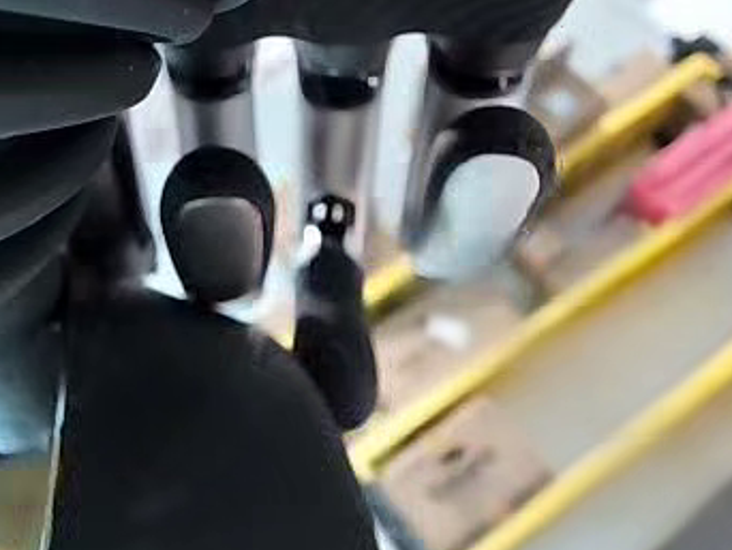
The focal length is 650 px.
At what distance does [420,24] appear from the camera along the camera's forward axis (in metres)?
0.087

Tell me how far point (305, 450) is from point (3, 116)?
5.2 centimetres

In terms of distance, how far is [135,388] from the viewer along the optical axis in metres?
0.078

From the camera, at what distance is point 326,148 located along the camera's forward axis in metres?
0.128

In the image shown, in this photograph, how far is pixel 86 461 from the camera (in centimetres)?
6.7

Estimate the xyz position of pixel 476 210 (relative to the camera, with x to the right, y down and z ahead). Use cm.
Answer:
(1.8, -1.1, 11.4)

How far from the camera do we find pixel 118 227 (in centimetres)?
9.9

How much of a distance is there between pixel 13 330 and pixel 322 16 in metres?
0.057

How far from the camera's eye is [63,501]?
62 millimetres

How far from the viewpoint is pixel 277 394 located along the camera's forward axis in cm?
8.4

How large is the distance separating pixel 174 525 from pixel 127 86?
45 mm

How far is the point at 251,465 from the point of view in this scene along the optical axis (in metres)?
0.075

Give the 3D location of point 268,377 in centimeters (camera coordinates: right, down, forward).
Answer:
(-1.3, 1.4, 8.6)

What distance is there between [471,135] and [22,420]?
8.8cm

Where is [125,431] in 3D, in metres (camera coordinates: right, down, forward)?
(-0.028, 0.019, 0.072)

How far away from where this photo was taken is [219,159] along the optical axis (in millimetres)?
105
